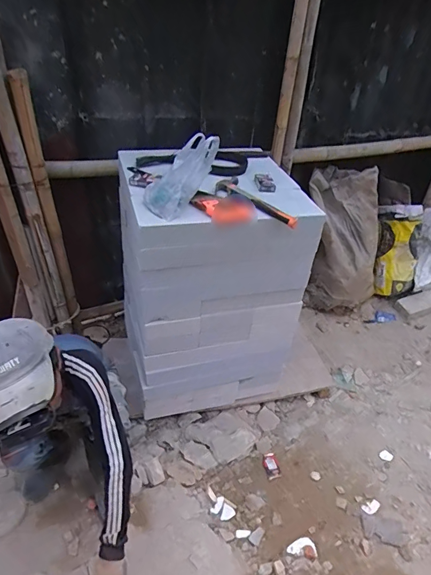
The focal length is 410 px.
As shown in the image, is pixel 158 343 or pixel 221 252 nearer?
pixel 221 252

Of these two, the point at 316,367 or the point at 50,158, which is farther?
the point at 316,367

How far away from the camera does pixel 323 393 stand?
6.601 feet

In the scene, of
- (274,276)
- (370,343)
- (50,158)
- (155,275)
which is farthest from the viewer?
(370,343)

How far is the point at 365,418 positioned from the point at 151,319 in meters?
1.172

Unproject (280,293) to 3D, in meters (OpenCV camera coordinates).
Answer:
(0.244, 0.023, 1.541)

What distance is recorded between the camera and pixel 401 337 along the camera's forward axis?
2.422 metres

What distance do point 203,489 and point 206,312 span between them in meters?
0.704

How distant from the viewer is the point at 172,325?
1480mm

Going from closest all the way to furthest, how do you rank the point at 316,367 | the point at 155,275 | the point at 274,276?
1. the point at 155,275
2. the point at 274,276
3. the point at 316,367

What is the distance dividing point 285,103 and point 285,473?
1690 mm

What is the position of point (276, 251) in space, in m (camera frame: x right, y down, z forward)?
(0.213, -0.123, 1.415)

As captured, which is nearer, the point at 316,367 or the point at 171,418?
the point at 171,418

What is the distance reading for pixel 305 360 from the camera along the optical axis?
2.122m

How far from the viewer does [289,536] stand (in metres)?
1.466

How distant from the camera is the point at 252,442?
5.809 feet

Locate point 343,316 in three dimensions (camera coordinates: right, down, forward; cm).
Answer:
(78.3, 17.5, 249.9)

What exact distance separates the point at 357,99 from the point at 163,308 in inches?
67.35

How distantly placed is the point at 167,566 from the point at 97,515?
31.0 centimetres

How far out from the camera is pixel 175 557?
4.523 ft

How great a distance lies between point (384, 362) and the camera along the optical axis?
225.7 cm

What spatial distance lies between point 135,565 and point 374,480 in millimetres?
990

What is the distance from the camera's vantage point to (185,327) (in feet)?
4.914
